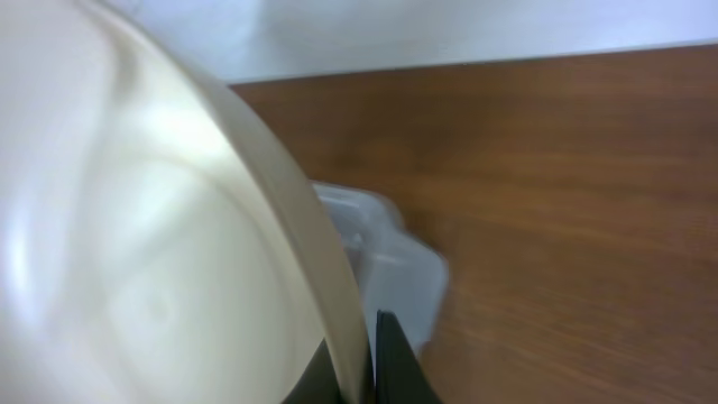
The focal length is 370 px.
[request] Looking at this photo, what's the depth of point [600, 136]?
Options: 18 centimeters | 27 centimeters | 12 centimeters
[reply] 27 centimeters
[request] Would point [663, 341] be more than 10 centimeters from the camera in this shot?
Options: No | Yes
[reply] Yes
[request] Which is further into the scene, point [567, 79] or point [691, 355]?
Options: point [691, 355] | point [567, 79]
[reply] point [567, 79]
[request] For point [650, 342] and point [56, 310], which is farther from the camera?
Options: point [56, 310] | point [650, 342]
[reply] point [650, 342]
